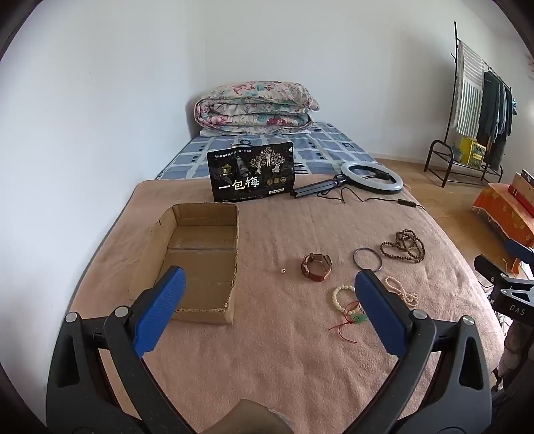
Query: Is the black snack bag at <253, 172> over 21cm across? Yes or no?
Result: no
Query: the spot where the black snack bag at <253, 172> is: what camera-relative move (left/right, up/down, forward/back) gets the cardboard box at <195, 237> there?
Result: right 12.3cm, up 16.3cm, forward 10.6cm
